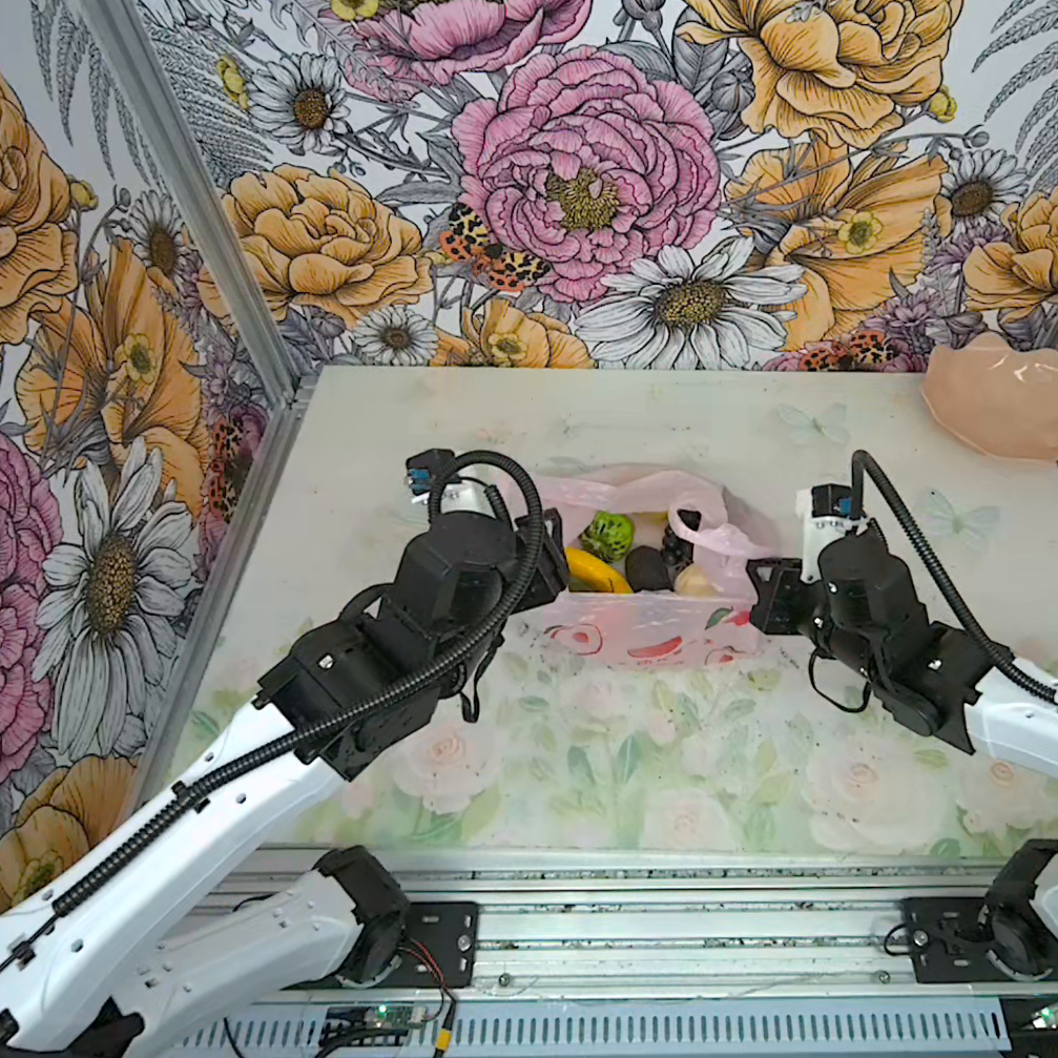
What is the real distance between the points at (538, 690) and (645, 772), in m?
0.154
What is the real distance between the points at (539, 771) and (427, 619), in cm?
43.7
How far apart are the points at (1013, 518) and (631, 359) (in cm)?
59.5
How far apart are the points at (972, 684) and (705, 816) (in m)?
0.370
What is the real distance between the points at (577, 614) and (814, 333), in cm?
63.0
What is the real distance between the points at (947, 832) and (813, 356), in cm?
69.8
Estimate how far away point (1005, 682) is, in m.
0.554
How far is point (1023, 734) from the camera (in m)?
0.549
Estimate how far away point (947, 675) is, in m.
0.600
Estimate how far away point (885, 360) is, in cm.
126.9
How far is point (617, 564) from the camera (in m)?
0.998
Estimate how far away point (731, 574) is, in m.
0.844
